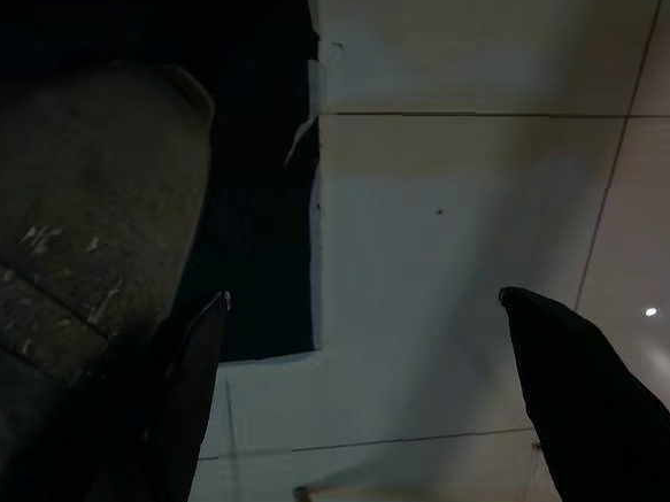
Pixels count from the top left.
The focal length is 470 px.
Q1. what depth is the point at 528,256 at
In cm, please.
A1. Maybe 79.2 cm.

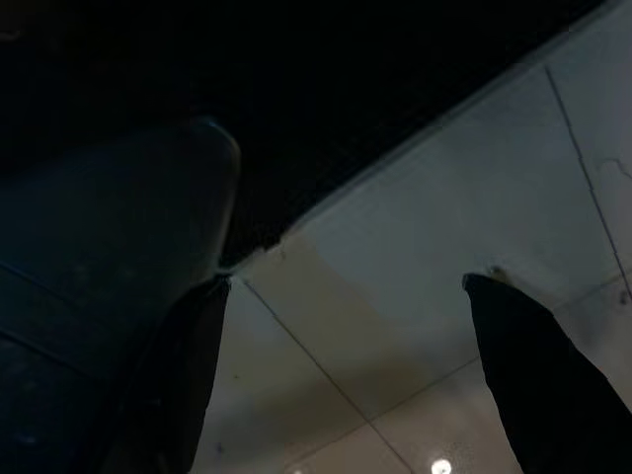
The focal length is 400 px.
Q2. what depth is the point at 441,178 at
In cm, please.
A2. Maybe 62.1 cm.

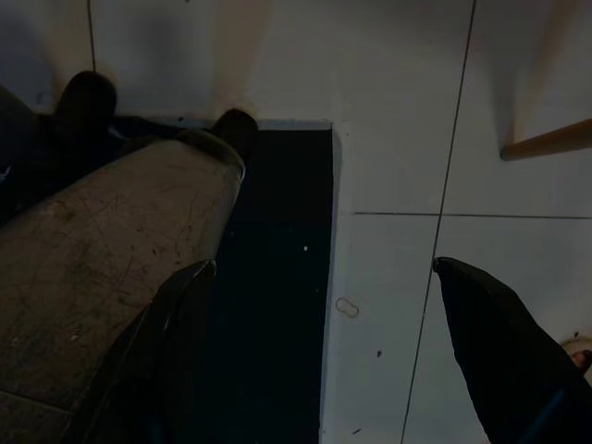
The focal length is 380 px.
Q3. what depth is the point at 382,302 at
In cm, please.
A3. Maybe 73.1 cm.

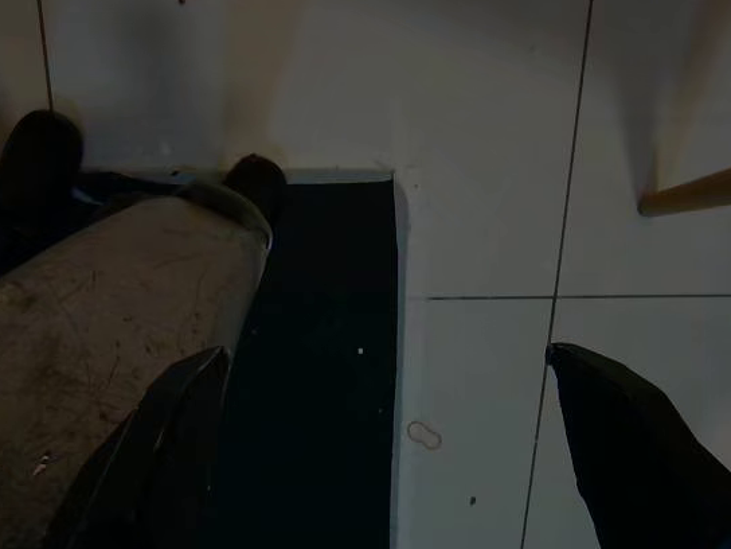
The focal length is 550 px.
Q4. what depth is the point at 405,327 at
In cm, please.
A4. Maybe 68.1 cm.

